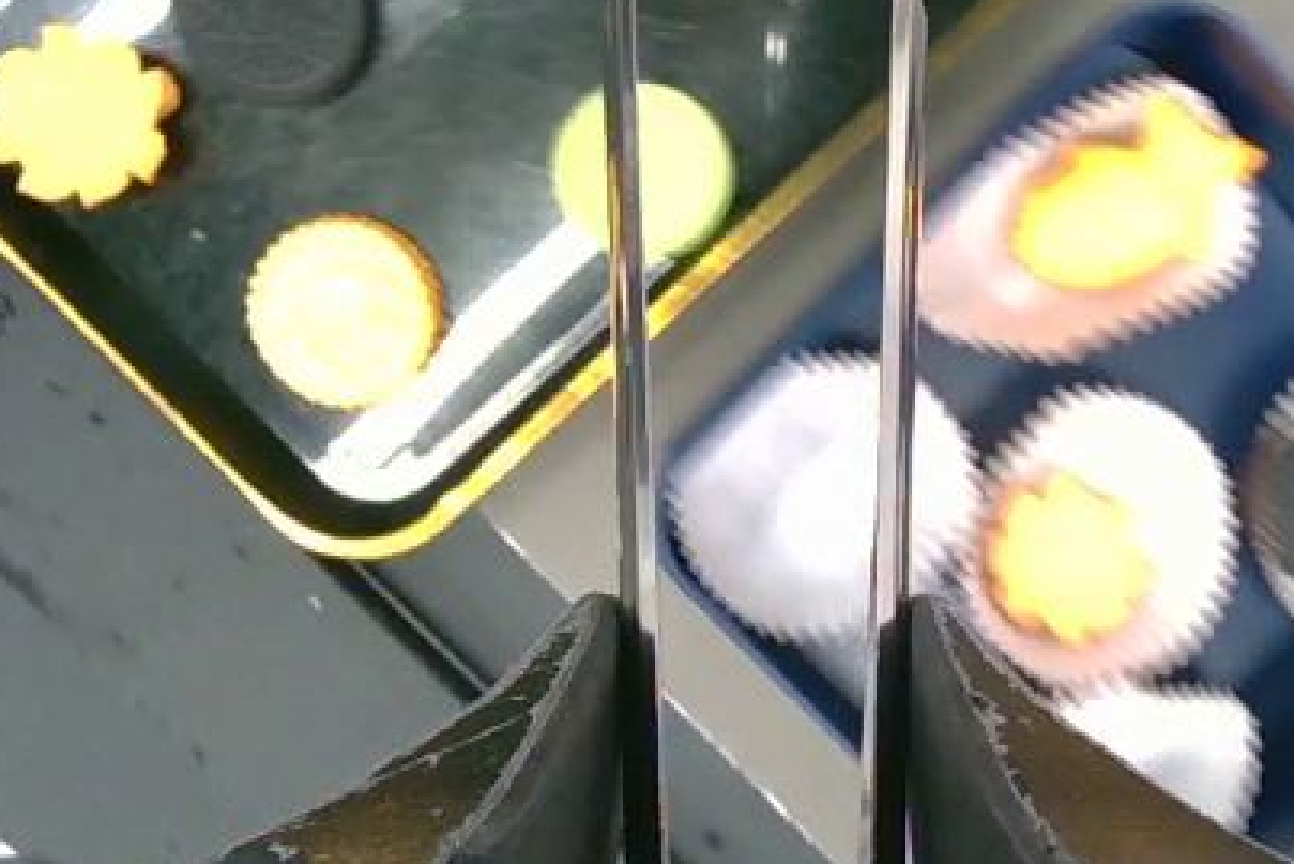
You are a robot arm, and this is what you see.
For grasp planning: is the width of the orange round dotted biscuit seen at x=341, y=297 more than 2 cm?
yes
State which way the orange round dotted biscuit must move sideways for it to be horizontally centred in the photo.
right
